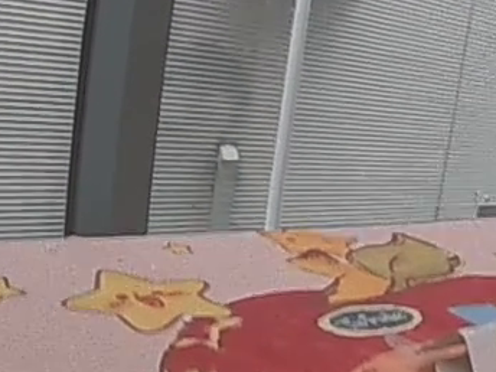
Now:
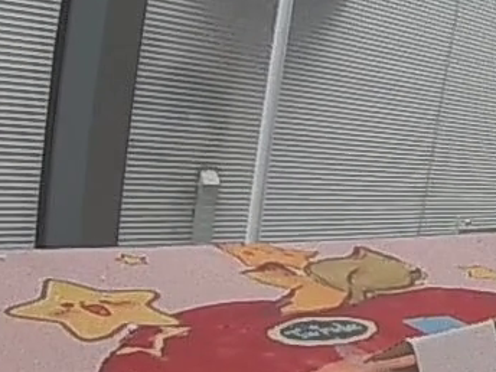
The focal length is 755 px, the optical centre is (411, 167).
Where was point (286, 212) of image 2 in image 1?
[308, 191]
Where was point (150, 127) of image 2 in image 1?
[175, 105]
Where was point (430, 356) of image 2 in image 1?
[479, 347]
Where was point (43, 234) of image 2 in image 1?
[75, 213]
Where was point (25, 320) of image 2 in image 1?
[82, 313]
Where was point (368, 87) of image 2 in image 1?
[394, 66]
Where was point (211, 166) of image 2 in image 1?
[231, 143]
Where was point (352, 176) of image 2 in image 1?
[378, 155]
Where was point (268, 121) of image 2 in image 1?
[296, 101]
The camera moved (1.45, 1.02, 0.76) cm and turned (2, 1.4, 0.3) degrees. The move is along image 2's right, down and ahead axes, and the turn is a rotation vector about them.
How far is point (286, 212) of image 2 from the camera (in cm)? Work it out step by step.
Match in image 1: (308, 191)
Lens distortion: small
Corrected for the turn = (308, 191) rotated by (-2, -1.4, -0.3) degrees = (289, 218)
Shift in y = 218 - 212 = 6 px, too small to triangulate
Depth by eye ≈ 147.3 cm
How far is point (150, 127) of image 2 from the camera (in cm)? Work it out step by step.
Match in image 1: (175, 105)
Lens distortion: too large to triangulate
Depth by eye ≈ 122.0 cm
